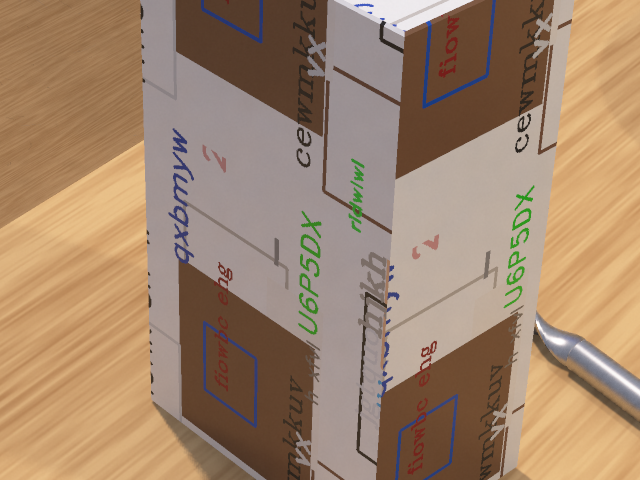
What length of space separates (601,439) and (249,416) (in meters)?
0.112

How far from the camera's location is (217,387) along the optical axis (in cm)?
55.1

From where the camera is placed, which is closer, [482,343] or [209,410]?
[482,343]

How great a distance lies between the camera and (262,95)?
18.84 inches

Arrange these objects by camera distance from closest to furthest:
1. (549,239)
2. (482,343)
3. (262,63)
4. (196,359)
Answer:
(262,63), (482,343), (196,359), (549,239)

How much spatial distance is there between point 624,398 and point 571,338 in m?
0.031

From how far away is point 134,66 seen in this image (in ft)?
7.483

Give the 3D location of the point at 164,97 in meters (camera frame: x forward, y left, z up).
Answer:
(0.512, 0.042, 0.039)

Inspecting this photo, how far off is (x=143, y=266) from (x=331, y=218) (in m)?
0.177

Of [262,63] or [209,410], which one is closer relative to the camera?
[262,63]

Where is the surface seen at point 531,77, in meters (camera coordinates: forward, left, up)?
(0.474, -0.053, 0.041)

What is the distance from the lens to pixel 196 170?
514mm

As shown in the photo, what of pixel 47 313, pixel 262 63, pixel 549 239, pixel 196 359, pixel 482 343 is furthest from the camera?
pixel 549 239

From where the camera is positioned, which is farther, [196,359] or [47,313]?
[47,313]

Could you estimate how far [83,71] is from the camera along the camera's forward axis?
2.267 metres

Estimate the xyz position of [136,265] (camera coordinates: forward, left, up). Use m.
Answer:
(0.642, 0.063, -0.009)

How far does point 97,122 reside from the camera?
2.174 metres

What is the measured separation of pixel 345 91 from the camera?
45.3 centimetres

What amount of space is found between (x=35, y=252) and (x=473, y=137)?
0.227m

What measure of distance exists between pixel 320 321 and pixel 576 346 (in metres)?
0.128

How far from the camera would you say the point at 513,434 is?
55.3cm

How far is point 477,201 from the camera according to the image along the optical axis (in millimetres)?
482

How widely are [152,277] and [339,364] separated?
80 millimetres
